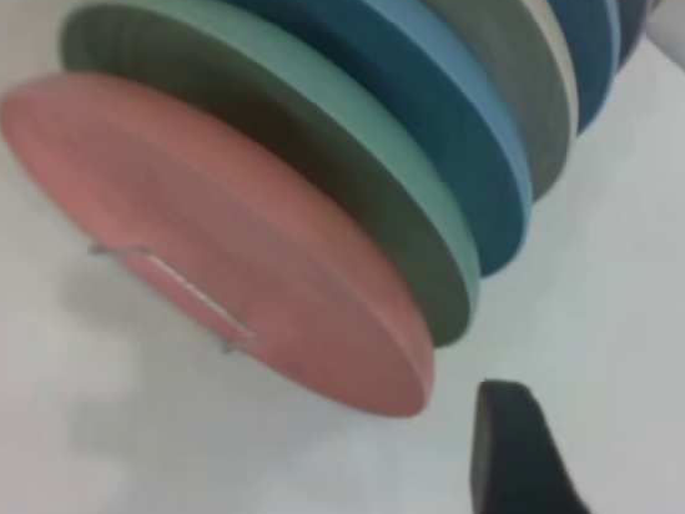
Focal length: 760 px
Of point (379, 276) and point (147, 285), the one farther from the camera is point (147, 285).
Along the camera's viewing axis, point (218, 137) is twenty-three centimetres out.
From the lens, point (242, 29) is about twenty-three centimetres away.
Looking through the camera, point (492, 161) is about twenty-six centimetres away.
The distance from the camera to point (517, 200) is twenty-seven centimetres.
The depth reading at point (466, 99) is twenty-five centimetres.
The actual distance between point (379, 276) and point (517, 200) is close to six centimetres.
